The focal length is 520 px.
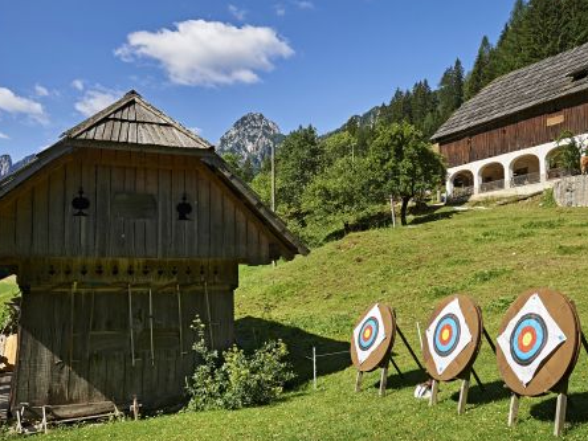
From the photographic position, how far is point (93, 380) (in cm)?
1384

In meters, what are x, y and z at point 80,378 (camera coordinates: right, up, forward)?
(-5.47, -4.07, 13.72)

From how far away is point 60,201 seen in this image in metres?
13.2

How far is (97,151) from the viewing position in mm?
13380

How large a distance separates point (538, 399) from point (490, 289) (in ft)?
36.1

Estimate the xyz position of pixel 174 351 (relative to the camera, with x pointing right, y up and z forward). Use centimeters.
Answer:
(-328, -364, 1457)

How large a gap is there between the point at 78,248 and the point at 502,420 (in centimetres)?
1025

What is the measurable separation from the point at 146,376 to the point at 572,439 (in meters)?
10.7

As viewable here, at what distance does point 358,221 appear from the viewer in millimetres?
44406

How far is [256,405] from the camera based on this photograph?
1345cm

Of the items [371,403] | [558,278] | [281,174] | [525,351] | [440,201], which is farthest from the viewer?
[281,174]

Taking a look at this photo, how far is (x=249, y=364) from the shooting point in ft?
45.8

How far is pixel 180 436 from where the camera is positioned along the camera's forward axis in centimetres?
1091

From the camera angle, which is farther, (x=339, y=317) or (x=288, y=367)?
(x=339, y=317)

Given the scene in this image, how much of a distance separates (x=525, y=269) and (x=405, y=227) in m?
15.9

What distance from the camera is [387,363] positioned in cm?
1173

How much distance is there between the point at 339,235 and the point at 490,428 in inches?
1391

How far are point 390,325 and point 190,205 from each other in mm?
6159

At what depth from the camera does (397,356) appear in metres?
15.0

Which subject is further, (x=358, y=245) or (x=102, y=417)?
(x=358, y=245)

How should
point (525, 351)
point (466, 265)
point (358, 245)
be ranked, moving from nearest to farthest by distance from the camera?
point (525, 351)
point (466, 265)
point (358, 245)

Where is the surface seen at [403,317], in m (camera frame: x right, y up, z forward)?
(4.13, -3.65, 19.31)

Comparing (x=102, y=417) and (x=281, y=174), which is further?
(x=281, y=174)
